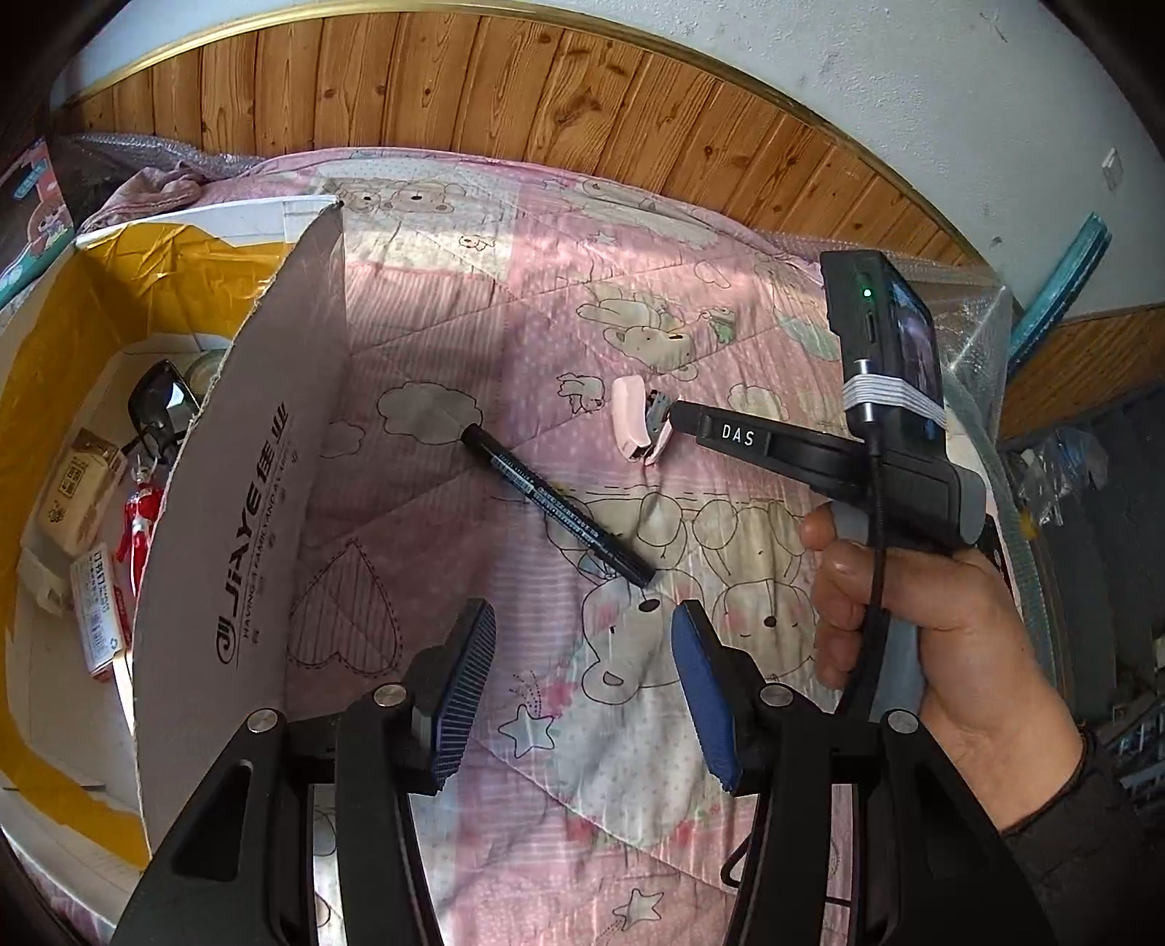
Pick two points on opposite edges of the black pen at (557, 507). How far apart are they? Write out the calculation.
Actual size ≈ 13.6 cm
Endpoints: (463, 431), (649, 582)
Size in the image = √((649 − 463)² + (582 − 431)²) = 240 px
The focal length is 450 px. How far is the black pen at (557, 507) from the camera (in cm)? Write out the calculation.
Depth = focal length × actual size / size in the image = 450 × 13.6 / 240 = 25.5 cm
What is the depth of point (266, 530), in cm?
15.0
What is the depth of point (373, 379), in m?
0.259
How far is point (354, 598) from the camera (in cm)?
19.9
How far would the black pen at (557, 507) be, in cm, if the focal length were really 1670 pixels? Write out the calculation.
Depth = focal length × actual size / size in the image = 1670 × 13.6 / 240 = 94.6 cm
